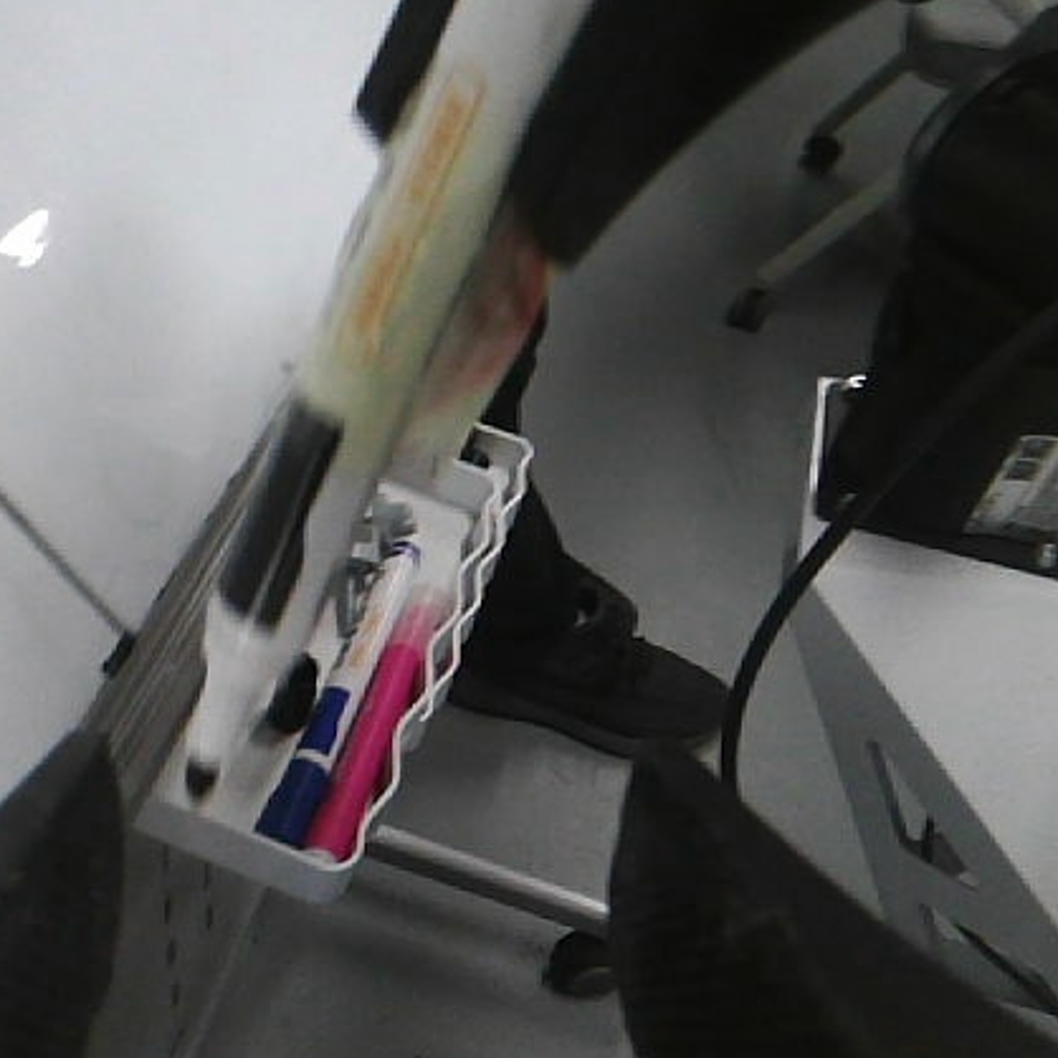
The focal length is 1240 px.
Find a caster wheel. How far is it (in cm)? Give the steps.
Pixel: (578, 973)
Edge pixels: (575, 995), (590, 934)
Size in pixels = √((590 − 575)² + (995 − 934)²) = 63 px
Actual size ≈ 5.5 cm
Depth = focal length × actual size / size in pixels = 1240 × 5.5 / 63 = 108.3 cm
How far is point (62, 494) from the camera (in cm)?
26.9
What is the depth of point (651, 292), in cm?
193.5
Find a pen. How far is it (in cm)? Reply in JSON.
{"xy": [284, 821], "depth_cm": 42.4}
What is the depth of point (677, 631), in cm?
146.5
